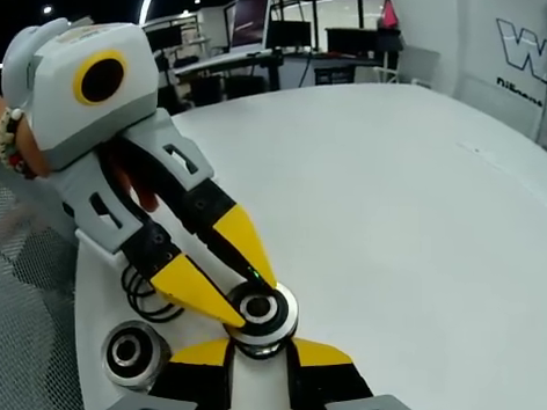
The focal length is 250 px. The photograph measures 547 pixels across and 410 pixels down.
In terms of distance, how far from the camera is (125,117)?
10.0cm

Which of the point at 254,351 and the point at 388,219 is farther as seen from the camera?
the point at 388,219

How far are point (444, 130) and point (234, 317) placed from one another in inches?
20.35

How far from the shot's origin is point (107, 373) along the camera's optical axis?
87 mm

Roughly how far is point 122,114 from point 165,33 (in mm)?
3733

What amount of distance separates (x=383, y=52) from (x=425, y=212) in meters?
2.425

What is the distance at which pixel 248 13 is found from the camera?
0.590 meters

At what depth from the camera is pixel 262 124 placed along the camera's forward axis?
1.301 ft

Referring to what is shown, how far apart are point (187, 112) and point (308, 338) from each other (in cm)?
53.5

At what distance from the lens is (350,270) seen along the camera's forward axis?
0.160m

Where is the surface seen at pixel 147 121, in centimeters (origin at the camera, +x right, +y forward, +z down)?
(-7.1, 12.2, -4.9)

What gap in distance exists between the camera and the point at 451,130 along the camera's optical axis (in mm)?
405

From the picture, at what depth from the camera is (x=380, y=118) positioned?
1.383 feet

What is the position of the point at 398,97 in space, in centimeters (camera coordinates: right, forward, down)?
(36.3, 59.8, -31.4)

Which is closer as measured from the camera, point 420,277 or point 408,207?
point 420,277

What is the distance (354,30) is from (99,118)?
11.066ft

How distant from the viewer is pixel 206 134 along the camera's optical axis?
0.378 metres

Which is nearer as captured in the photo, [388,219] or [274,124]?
[388,219]

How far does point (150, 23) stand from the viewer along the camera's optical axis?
3.718m

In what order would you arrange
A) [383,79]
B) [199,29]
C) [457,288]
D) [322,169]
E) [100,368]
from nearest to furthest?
[100,368]
[457,288]
[322,169]
[383,79]
[199,29]

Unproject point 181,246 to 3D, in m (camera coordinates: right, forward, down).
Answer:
(-0.074, 0.187, 0.033)

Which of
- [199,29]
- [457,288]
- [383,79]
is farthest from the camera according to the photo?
[199,29]

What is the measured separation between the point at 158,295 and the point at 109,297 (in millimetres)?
44
